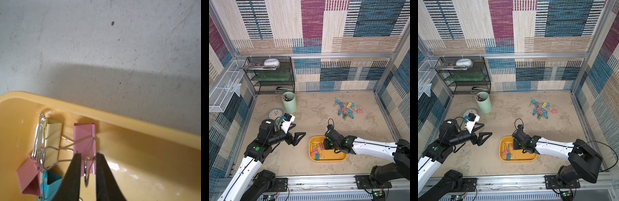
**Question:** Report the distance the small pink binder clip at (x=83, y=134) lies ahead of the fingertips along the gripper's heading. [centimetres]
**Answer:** 3.7

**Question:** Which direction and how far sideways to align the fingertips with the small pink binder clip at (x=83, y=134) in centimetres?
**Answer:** 0.6 left

